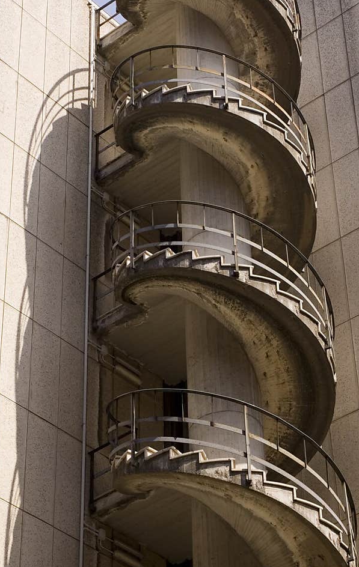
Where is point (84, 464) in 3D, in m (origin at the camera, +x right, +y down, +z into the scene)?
(-1.89, 3.60, 24.56)

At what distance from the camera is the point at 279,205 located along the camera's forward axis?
93.1ft

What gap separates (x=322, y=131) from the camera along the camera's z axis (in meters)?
31.7

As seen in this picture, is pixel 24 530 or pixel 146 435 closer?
pixel 24 530

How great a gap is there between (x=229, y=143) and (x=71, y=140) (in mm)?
3941

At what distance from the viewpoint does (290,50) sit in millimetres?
30631

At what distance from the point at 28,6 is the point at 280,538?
1450 cm

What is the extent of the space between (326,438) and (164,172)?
737 centimetres

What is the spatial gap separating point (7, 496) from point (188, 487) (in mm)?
3289

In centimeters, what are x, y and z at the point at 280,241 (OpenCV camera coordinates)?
(233, -96, 2845)

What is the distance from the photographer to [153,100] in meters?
27.5

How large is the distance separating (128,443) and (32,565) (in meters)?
2.81

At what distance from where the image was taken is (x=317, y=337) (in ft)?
82.5

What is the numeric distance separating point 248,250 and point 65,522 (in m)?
7.25

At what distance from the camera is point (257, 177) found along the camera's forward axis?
91.8ft

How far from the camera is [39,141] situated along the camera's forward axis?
91.3 ft

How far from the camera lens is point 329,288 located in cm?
2907

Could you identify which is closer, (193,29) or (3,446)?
(3,446)

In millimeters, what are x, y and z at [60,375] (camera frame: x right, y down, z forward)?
(-2422, 1878, 25208)

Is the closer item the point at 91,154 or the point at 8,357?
the point at 8,357

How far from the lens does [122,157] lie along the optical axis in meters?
29.0
